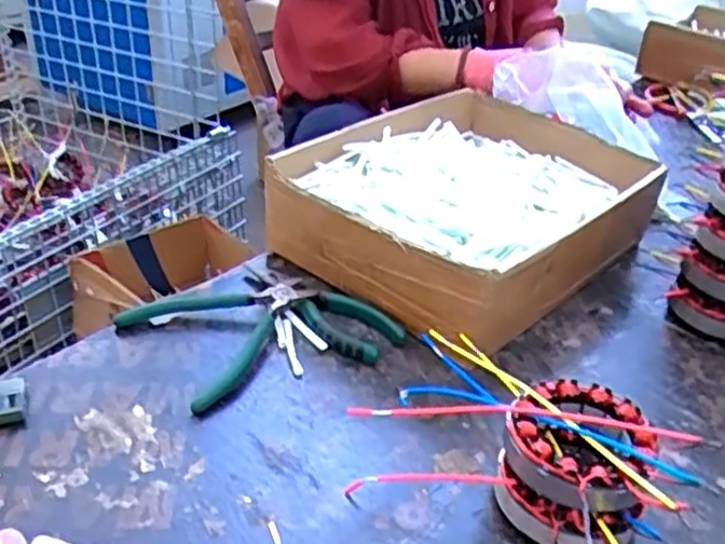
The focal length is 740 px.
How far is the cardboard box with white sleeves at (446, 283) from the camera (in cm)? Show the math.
Edge pixels: (267, 156), (594, 276)
Real size ≈ 32.4 cm
Size in the image = sqrt((594 - 267)^2 + (276 - 156)^2) = 348 px
Distance = focal length * real size / size in the image = 740 * 32.4 / 348 = 68.9 cm
